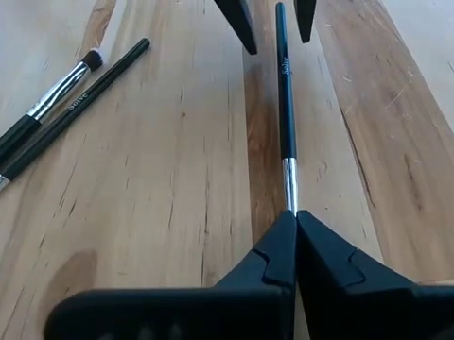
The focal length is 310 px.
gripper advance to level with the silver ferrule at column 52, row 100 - 1.2 in
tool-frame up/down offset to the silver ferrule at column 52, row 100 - 1.5 in up
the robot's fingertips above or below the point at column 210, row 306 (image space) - above
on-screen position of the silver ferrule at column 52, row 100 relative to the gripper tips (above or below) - above
